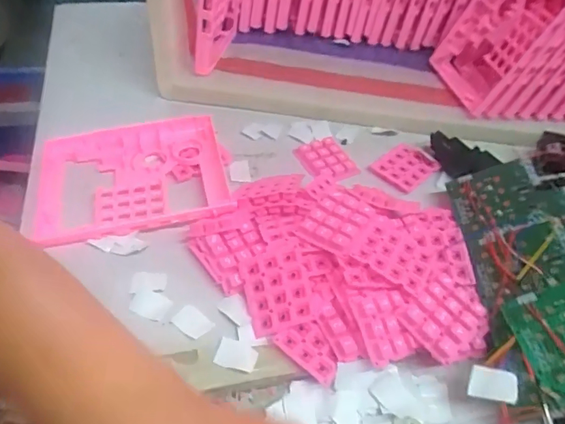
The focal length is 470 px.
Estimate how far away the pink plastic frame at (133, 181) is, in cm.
44.1
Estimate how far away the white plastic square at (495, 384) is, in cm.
31.5
